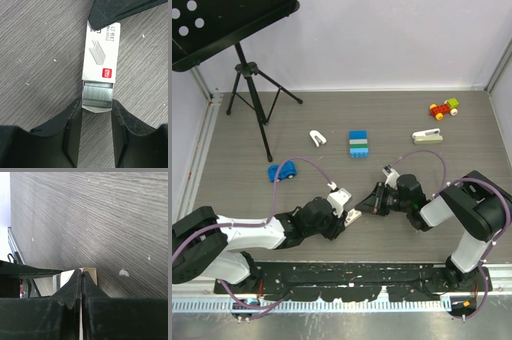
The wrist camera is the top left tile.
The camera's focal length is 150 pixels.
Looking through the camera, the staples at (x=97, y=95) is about 13.6 cm away.
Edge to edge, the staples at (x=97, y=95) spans 2.6 cm.
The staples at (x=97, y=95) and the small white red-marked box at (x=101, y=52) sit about 3.8 cm from each other.
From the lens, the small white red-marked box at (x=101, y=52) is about 13.5 cm away.
